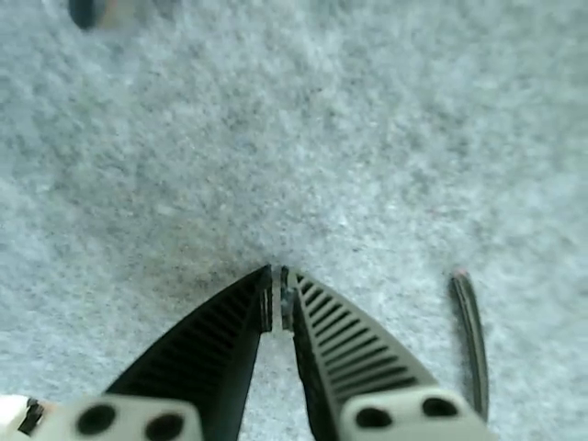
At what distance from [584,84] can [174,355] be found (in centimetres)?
9.9

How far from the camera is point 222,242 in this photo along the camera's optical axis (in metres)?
0.122

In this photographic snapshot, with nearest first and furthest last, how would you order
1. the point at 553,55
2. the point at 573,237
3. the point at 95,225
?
1. the point at 553,55
2. the point at 573,237
3. the point at 95,225

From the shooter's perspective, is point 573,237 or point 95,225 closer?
point 573,237

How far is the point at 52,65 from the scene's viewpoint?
100 millimetres

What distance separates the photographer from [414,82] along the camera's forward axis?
0.085 meters

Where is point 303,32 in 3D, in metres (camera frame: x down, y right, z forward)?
(-0.038, 0.002, 0.084)

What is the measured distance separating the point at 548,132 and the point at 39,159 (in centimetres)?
12.8

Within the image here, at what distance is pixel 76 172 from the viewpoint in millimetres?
118

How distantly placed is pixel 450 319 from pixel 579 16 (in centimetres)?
8.2

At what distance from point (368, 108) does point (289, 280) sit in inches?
2.08

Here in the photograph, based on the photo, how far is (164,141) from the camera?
10.6 cm

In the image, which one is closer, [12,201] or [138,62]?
[138,62]

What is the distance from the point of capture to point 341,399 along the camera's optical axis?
7.8 cm

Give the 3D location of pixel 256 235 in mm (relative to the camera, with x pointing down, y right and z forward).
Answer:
(4, -11, 118)

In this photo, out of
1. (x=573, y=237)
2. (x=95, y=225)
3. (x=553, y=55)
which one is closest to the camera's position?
(x=553, y=55)

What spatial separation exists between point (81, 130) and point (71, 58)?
19 millimetres

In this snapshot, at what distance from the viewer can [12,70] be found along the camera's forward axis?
0.103 meters

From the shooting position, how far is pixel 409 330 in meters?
0.129

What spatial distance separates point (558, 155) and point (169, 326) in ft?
0.432

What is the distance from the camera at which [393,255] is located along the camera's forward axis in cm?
11.3

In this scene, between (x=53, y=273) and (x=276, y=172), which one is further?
(x=53, y=273)

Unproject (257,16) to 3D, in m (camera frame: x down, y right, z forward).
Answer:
(-0.041, -0.007, 0.084)
